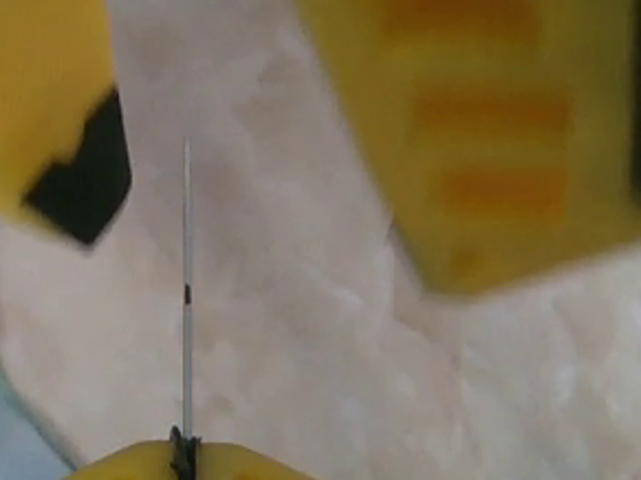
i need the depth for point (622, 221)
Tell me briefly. Looks like 70 millimetres.
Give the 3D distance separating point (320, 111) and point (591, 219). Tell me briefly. That's roughly 257 millimetres.
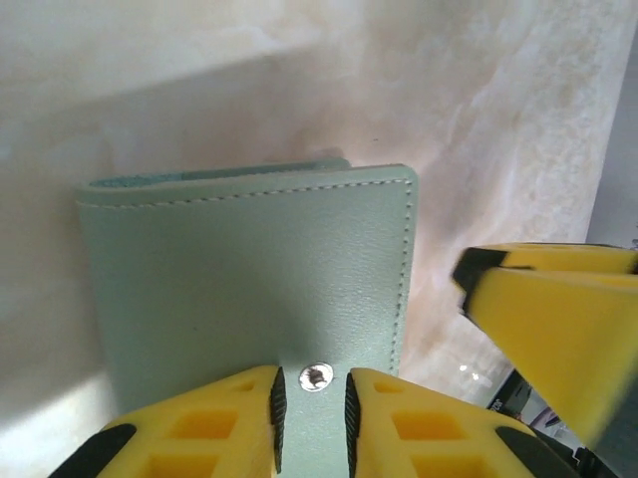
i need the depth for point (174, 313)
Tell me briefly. Looks like 79 millimetres.
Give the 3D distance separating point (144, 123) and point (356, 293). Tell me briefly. That's roughly 62 millimetres.
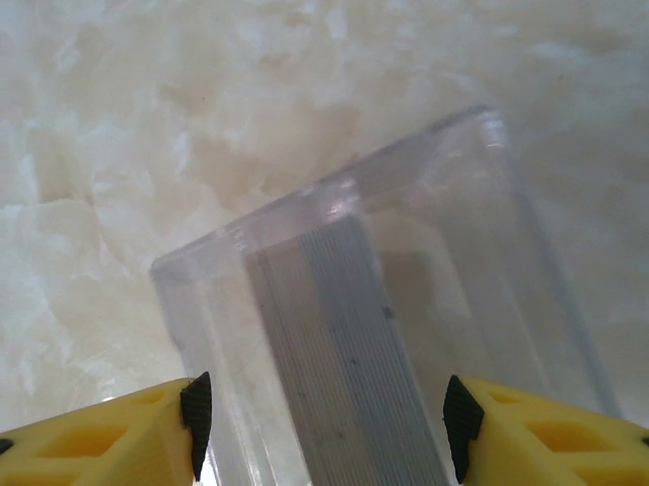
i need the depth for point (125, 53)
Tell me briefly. Looks like 184 millimetres.
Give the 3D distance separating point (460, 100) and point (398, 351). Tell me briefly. That's roughly 93 millimetres.
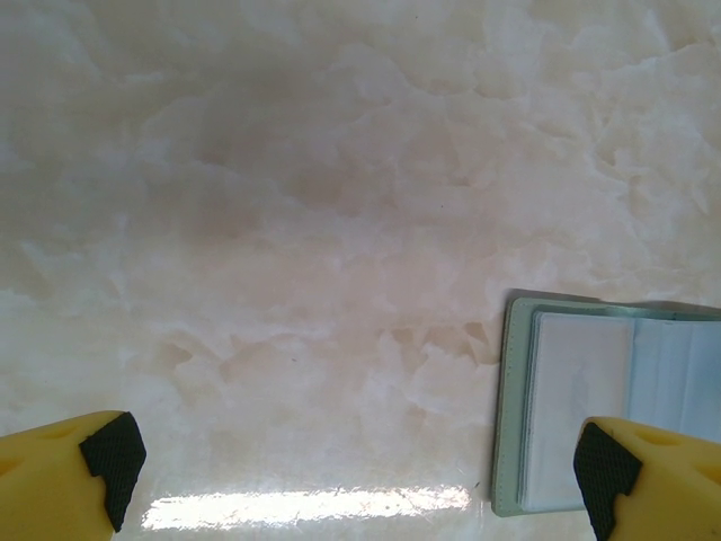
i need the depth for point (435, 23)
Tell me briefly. Looks like 202 millimetres.
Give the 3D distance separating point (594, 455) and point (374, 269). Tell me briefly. That's roughly 123 millimetres.
